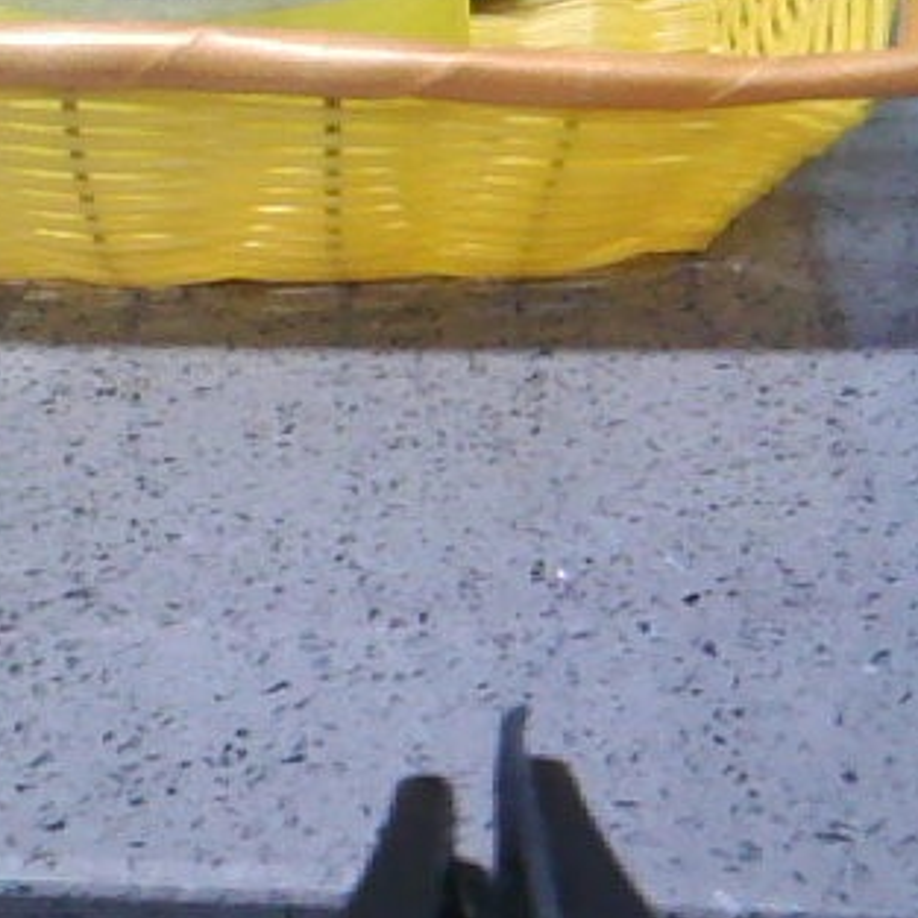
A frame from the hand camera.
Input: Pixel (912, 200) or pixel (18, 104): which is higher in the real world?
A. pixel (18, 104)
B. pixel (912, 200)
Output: A
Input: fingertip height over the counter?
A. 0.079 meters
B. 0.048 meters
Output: B
